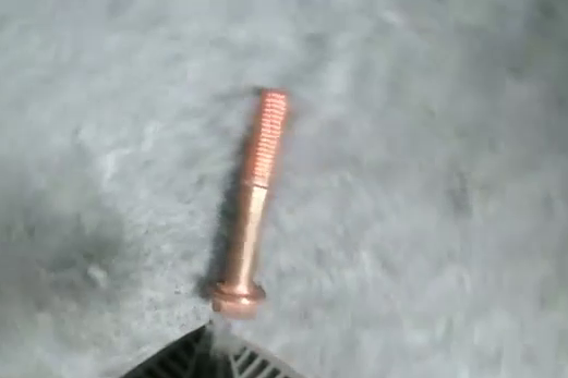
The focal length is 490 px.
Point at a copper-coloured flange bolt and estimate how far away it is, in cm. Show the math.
Position in the image: (238, 296)
Opposite edges: (233, 317), (286, 96)
Apparent size = sqrt((286 - 233)**2 + (317 - 96)**2) = 227 px
Real size ~ 7.3 cm
Distance = focal length * real size / apparent size = 490 * 7.3 / 227 = 15.8 cm
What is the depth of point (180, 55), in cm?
14.9
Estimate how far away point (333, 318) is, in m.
0.174
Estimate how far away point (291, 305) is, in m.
0.174
